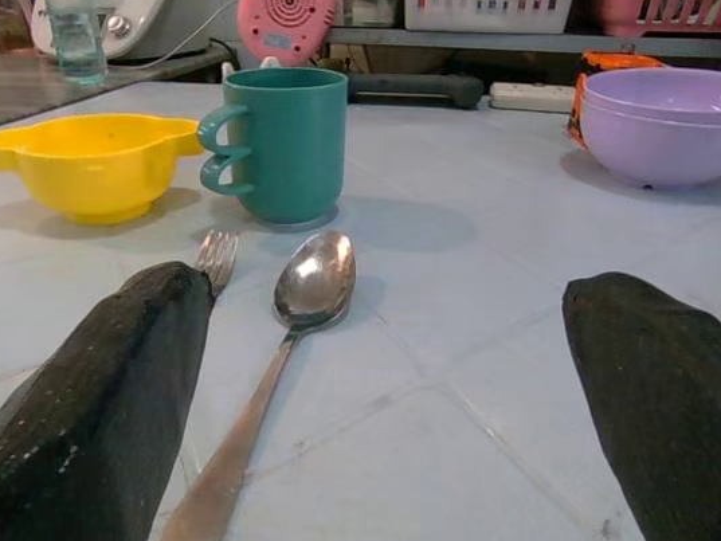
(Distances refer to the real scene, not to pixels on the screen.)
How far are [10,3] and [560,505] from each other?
1.32 m

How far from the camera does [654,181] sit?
43.1cm

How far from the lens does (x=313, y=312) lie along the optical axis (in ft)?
0.82

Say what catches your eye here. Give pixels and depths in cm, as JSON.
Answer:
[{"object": "spoon", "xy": [314, 281], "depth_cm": 25.5}]

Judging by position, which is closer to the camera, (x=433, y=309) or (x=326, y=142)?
(x=433, y=309)

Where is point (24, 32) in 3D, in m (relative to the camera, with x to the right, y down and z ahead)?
(-0.703, -0.498, 1.077)

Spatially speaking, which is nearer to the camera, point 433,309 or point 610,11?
point 433,309

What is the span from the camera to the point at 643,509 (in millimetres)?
79

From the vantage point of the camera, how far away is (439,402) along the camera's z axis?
216 millimetres

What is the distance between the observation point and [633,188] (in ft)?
1.44

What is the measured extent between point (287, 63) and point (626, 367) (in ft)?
2.38

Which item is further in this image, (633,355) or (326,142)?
(326,142)

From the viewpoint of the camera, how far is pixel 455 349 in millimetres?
247

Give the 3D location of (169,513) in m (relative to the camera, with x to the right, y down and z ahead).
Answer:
(-0.060, 0.076, 0.168)

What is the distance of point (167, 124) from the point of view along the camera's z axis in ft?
1.28

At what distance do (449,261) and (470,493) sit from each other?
164 mm

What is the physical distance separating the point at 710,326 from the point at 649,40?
72.5cm

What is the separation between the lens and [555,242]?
348 mm
